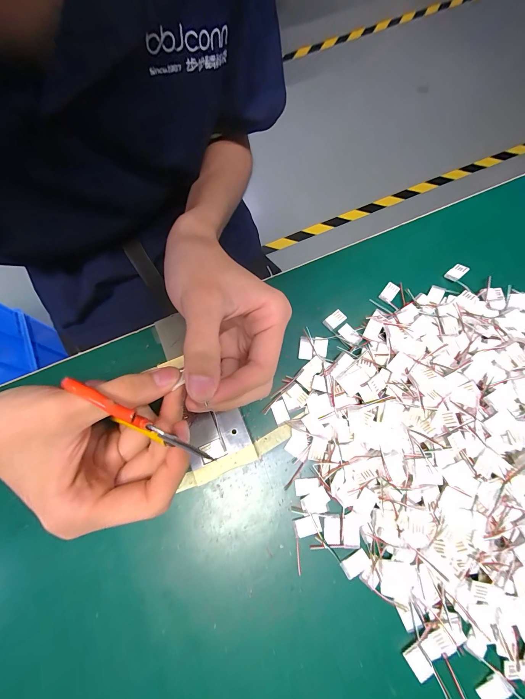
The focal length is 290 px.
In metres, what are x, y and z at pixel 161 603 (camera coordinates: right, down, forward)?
(-0.072, 0.181, 0.206)

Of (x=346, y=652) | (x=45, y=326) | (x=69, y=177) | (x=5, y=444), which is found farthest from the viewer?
(x=45, y=326)

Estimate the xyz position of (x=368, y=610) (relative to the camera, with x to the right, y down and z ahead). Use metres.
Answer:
(0.074, 0.182, 0.202)

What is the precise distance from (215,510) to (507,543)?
205 millimetres

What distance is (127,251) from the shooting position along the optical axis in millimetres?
363

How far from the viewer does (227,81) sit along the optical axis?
266mm

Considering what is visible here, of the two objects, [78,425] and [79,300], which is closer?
[78,425]

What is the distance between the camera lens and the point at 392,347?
0.783 ft

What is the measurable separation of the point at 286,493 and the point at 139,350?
17.0 centimetres

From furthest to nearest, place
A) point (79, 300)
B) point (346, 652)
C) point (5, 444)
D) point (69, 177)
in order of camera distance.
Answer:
point (79, 300)
point (69, 177)
point (346, 652)
point (5, 444)

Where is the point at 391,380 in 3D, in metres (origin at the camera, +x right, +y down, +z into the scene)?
(0.101, 0.024, 0.228)

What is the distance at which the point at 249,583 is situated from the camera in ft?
0.681

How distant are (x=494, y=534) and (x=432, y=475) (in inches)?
2.17

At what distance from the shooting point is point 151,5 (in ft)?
0.599

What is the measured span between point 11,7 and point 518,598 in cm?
47.9

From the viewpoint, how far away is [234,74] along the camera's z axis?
26.8cm

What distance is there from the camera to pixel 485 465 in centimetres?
20.2

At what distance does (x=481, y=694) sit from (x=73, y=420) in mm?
308

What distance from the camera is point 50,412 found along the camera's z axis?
148mm

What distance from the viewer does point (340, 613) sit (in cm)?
20.3

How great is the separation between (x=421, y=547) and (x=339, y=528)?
0.181 ft

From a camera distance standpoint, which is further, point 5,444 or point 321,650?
point 321,650
